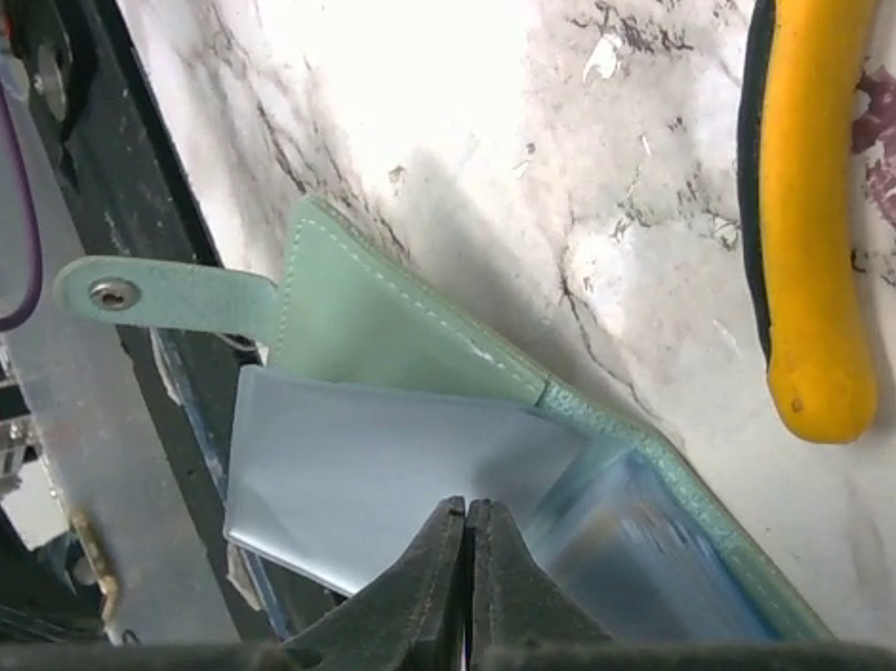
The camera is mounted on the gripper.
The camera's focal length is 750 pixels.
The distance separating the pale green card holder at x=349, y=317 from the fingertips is 5 cm.
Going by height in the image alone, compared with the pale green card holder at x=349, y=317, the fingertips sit lower.
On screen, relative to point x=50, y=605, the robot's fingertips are higher.
